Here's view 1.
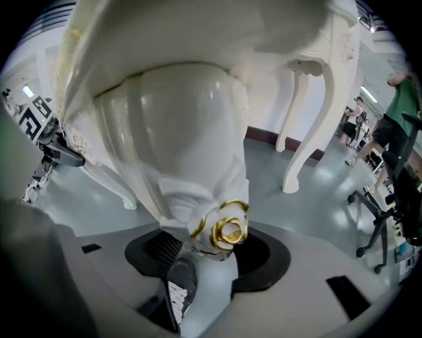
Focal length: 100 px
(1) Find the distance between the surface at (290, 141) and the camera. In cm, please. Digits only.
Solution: 62.5
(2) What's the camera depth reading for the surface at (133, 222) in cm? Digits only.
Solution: 30.8
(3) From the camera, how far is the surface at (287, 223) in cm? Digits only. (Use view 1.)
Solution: 32.1
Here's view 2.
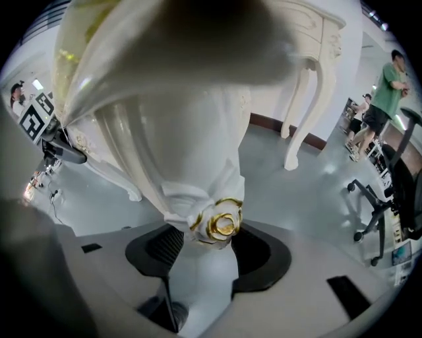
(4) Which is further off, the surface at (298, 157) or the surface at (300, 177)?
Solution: surface at (298, 157)
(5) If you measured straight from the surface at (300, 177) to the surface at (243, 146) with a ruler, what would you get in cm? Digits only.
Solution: 39.2
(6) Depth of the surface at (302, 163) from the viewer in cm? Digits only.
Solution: 51.2
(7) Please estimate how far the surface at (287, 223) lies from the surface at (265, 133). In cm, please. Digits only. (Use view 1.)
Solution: 62.3
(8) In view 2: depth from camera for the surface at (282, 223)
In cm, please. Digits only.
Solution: 32.3
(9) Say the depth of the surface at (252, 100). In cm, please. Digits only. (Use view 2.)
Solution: 68.2
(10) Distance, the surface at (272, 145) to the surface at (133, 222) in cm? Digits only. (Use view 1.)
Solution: 95.6
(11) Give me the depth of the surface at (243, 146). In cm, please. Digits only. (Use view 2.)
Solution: 61.7
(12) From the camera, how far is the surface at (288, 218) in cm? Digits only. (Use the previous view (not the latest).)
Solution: 33.3
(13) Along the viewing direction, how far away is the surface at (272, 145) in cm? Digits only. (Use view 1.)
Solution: 69.0
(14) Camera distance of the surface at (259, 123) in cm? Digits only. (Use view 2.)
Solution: 77.5
